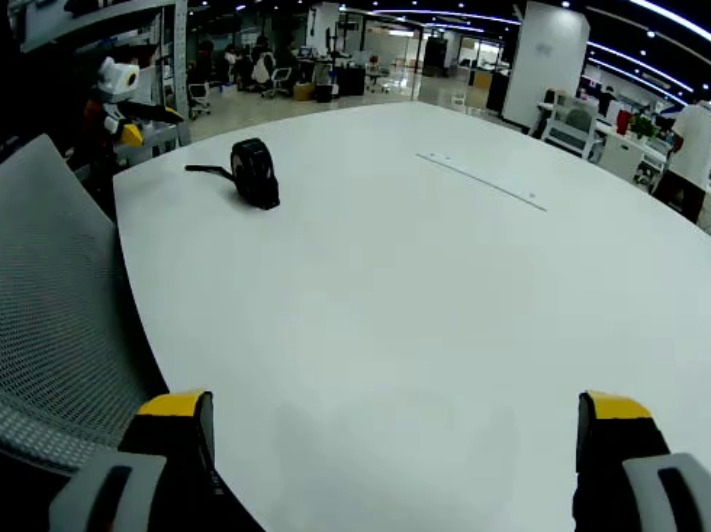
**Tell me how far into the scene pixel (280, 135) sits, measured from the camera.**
70 cm

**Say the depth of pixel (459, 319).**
29 cm

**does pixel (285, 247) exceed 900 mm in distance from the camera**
Nope

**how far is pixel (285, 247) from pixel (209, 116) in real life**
429 cm

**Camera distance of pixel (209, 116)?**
358 cm

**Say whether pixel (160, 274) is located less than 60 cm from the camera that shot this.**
Yep

